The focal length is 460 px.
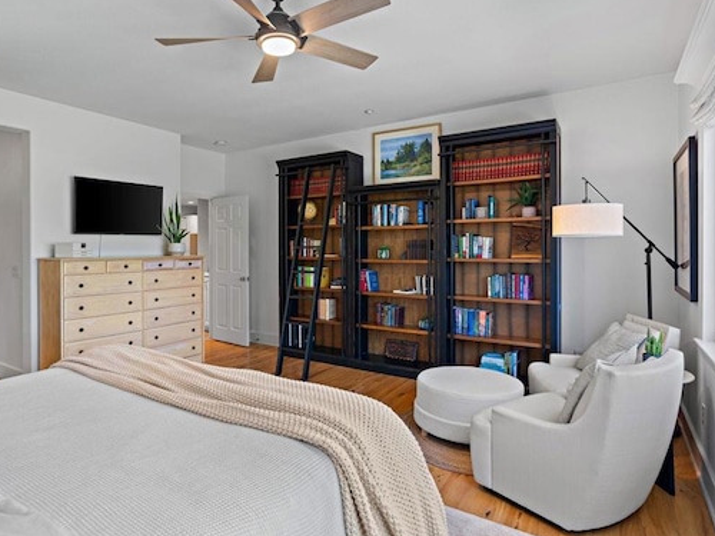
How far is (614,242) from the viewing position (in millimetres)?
3890

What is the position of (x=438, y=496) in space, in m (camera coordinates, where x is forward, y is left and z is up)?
(1.59, -0.27, -0.77)

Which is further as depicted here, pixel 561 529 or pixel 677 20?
pixel 677 20

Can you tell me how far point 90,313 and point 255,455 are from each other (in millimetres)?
3251

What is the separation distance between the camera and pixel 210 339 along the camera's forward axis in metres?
6.21

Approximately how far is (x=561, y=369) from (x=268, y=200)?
3897mm

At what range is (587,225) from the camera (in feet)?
9.98

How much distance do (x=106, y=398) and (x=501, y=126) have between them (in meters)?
3.83

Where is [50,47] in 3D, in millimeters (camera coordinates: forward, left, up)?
(2848, 2010, 1444)

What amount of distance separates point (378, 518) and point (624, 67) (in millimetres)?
3609

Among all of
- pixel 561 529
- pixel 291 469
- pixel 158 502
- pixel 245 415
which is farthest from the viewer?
pixel 561 529

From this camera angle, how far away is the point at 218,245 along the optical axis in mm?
6019

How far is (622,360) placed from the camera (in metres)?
2.28

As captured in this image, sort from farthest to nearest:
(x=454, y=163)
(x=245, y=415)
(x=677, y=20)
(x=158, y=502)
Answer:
(x=454, y=163) → (x=677, y=20) → (x=245, y=415) → (x=158, y=502)

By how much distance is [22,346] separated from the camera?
158 inches

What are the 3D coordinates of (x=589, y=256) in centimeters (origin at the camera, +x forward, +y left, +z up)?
(398, -192, 10)

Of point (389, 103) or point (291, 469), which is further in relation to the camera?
point (389, 103)

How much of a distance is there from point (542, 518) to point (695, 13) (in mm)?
2797

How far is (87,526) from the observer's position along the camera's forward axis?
3.10ft

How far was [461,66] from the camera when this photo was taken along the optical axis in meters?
3.35

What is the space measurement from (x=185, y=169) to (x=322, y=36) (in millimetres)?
3460

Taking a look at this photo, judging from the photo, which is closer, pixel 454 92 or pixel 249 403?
pixel 249 403

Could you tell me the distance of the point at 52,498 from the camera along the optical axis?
104 cm
